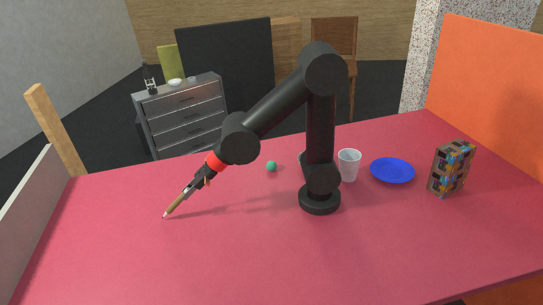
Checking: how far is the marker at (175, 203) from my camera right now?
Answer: 934 mm
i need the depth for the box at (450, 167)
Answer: 892 mm
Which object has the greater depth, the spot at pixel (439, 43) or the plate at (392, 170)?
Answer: The spot at pixel (439, 43)
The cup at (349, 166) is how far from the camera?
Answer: 1011 mm
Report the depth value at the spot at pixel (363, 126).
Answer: 1354 mm
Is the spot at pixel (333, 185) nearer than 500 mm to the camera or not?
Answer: Nope
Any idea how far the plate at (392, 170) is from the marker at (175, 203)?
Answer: 731 mm
